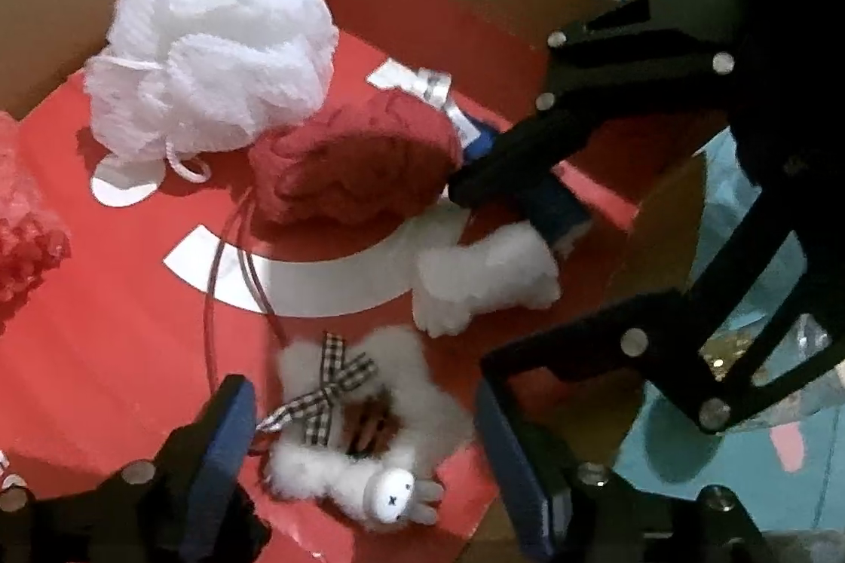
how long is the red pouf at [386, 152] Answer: 2.8 in
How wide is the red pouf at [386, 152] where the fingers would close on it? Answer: 1.5 in
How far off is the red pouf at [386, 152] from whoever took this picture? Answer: 5.6 in
